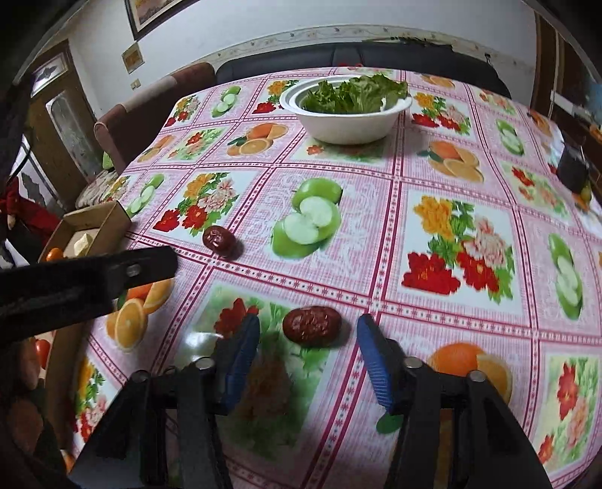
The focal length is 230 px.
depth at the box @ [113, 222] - 19.6 cm
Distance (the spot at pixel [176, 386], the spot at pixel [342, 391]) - 8.2 cm
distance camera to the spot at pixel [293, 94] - 23.4 cm
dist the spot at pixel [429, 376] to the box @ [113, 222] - 30.8 cm
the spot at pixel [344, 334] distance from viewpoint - 12.7 cm
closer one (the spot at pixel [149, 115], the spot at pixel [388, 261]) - the spot at pixel [388, 261]
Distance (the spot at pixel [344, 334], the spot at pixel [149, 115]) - 154.8 cm
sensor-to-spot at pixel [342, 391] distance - 10.8 cm
